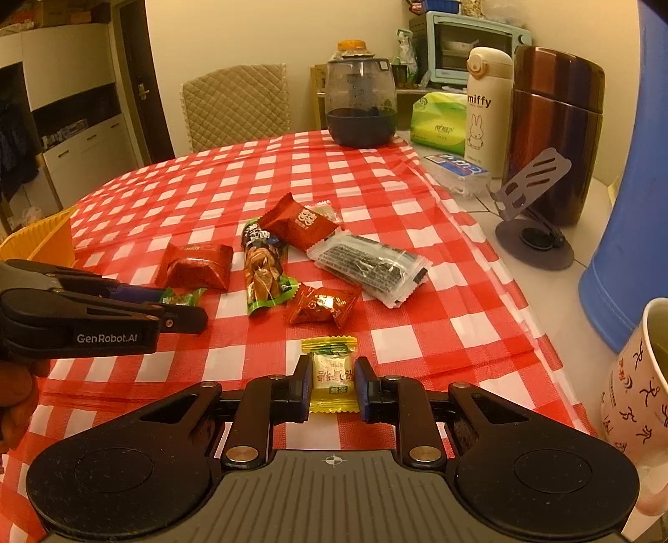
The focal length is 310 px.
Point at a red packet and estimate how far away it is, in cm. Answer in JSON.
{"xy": [293, 223], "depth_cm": 26.0}
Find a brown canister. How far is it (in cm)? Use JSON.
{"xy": [557, 89], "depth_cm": 20.1}
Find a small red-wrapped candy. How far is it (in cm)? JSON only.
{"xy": [198, 265], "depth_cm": 23.3}
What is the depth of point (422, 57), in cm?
92.3
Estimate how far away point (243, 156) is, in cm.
53.2
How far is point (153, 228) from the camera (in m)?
0.35
